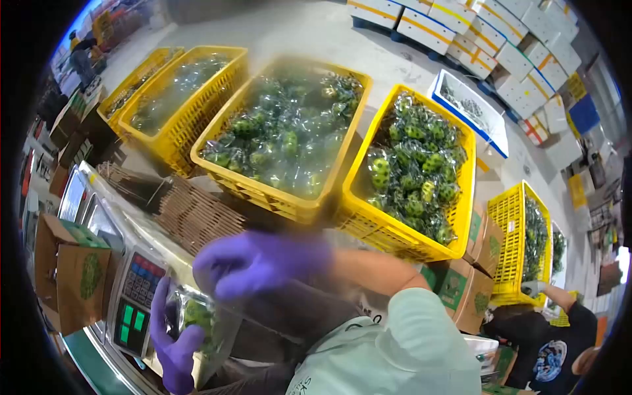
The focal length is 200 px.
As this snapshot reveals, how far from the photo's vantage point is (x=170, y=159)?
0.576m

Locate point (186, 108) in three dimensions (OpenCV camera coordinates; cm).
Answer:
(-49.6, -32.5, 52.1)

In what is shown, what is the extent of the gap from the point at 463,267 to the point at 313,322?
583 mm

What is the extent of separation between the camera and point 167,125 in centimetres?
47.5

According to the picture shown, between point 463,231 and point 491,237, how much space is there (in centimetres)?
35.5

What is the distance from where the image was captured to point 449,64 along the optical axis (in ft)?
4.839

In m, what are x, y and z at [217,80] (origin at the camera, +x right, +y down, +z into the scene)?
(-0.444, -0.484, 0.607)

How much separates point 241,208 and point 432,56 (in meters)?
2.181

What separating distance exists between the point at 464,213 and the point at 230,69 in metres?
1.048

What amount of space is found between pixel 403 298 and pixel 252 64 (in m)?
2.237

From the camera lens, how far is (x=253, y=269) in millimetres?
198

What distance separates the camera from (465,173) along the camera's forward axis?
2.052 ft

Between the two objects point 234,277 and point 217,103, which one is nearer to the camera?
point 234,277

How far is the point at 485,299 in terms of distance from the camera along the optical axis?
58.2 centimetres

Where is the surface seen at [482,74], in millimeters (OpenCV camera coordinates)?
(1692, -1399, 1393)

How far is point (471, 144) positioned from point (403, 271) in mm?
681

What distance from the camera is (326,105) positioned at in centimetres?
72.0

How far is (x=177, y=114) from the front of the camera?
1.612 ft

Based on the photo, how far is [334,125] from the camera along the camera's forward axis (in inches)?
27.99

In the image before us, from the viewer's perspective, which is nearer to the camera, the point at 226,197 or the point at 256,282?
the point at 256,282
